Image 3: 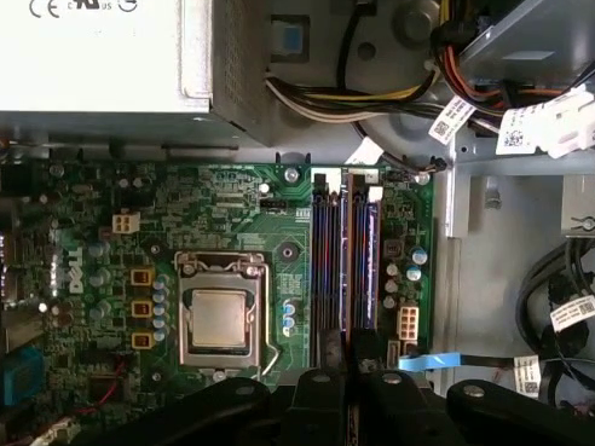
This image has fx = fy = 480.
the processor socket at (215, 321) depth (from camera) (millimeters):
271
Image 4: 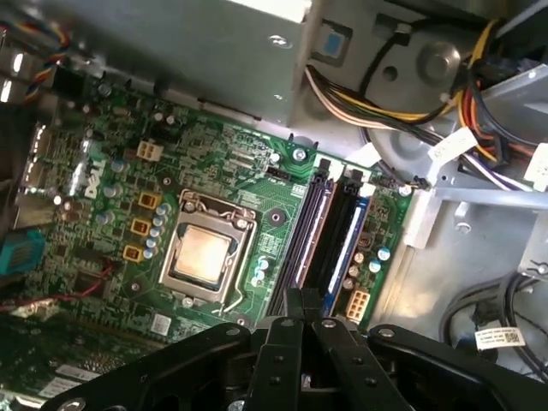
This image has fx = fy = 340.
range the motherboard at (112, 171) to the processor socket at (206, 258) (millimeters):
84
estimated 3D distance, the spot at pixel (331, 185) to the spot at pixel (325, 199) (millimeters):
10
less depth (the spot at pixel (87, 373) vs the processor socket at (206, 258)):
spot at pixel (87, 373)
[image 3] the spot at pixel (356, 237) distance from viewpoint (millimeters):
262
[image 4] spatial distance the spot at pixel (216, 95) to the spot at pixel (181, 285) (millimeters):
123
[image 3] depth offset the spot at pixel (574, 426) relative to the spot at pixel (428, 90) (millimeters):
-170
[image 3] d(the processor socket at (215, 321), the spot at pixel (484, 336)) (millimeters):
161
